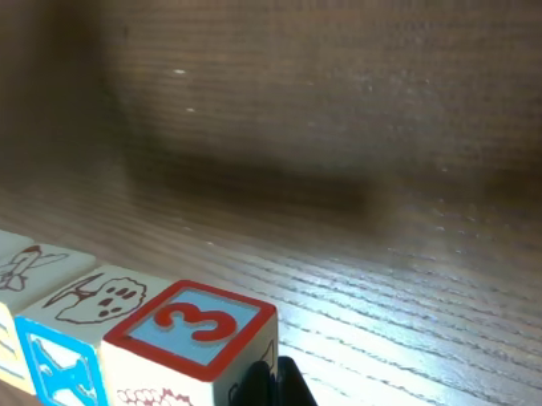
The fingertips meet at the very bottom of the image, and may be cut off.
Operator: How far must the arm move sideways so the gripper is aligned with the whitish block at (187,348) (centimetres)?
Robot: left: 1.6
